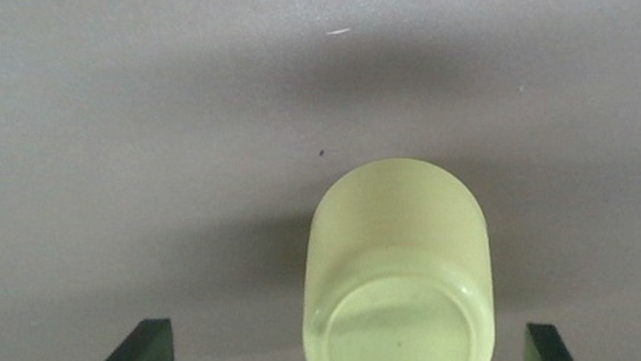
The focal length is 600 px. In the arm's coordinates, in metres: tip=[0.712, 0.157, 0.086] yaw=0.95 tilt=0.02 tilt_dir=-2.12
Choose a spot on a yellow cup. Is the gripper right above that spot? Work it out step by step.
Yellow cup: at (397, 292)
Spot straight below the gripper: (356, 331)
Gap right in the image ≈ 0.011 m
Gap up in the image ≈ 0.012 m
Image right, in the arm's axes = (cos(yaw), sin(yaw)) = (cos(0.95), sin(0.95)) = (0.582, 0.813)
Image up, in the arm's axes = (-sin(yaw), cos(yaw)) = (-0.813, 0.582)
Move = gap right × image right + gap up × image up = 0.011 × (0.582, 0.813) + 0.012 × (-0.813, 0.582) = (-0.003, 0.016) m
New position = tip + move = (0.712, 0.157) + (-0.003, 0.016) = (0.709, 0.173) m
Distance to move = √((-0.003)² + 0.016²) = 0.016 m
Lined up (within 0.02 m)? 0.016 < 0.02, so yes
